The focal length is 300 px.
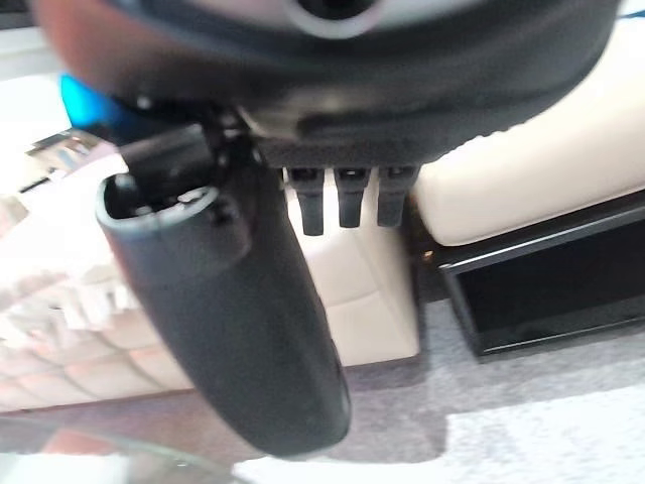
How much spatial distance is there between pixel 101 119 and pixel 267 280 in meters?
0.04

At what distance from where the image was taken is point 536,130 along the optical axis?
1.130 feet

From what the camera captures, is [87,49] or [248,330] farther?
[248,330]

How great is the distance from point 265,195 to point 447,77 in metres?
0.04

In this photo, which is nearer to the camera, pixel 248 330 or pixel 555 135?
pixel 248 330

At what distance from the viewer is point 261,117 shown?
5.5 centimetres

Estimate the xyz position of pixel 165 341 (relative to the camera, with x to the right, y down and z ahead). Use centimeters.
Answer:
(-3.6, 2.0, 7.1)

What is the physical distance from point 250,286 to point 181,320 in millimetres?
16

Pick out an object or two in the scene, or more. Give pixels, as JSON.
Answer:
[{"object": "grey carpet", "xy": [523, 402]}]

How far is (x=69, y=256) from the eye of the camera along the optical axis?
0.44 meters

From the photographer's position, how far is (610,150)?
322mm

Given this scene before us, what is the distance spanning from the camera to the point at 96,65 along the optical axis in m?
0.05

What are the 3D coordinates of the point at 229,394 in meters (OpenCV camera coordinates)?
(-0.023, 0.036, 0.078)

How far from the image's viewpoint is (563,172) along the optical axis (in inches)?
13.55

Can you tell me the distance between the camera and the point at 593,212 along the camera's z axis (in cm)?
36.2

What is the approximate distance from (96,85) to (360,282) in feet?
1.26

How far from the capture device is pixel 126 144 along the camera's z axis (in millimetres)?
55

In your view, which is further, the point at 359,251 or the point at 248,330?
the point at 359,251
